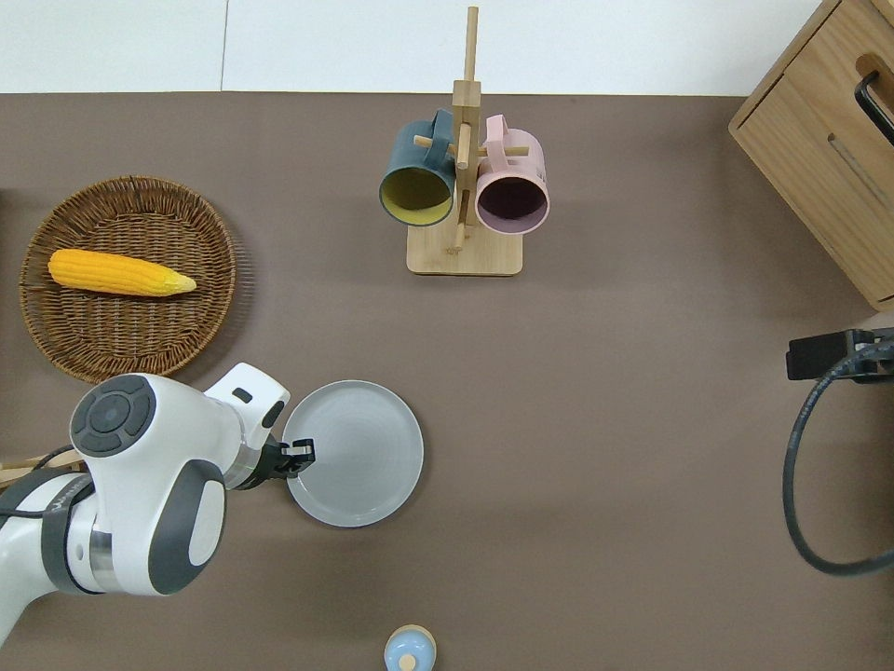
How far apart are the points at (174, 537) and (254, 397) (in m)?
0.17
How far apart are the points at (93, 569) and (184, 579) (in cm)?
6.6
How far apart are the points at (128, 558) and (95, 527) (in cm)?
3.7
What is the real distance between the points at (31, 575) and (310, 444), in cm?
29.5
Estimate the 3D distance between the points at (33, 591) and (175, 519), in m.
0.13
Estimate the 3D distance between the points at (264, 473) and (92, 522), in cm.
19.9
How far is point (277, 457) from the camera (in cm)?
71.2
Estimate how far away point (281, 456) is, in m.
0.72
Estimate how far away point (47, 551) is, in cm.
50.5
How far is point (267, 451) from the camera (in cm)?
69.0
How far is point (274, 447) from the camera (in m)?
0.71
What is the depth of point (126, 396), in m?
0.51
